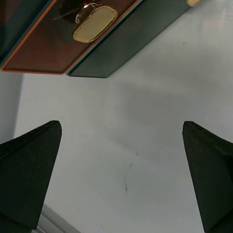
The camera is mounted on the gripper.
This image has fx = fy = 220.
### How far past the fingertips, in the pointing direction, is the amber drawer seen at (56, 45) in centimetres? Reply in plain English.
Something like 7.1cm.

### If you want to line up with the tan knob seen at (95, 23), is it a left or a right move? Reply in plain English.
Easy: left.

### What distance is the teal drawer seen at (148, 20) from the robot's fingertips in centimetres? Reply in plain English.
Approximately 12.7cm.

### Do we move right or left to line up with the amber drawer seen at (56, 45)? Reply in plain English.
Left, I think.

### The tan knob seen at (95, 23): still ahead of the fingertips after they advance 9.8cm in the direction they face?
no

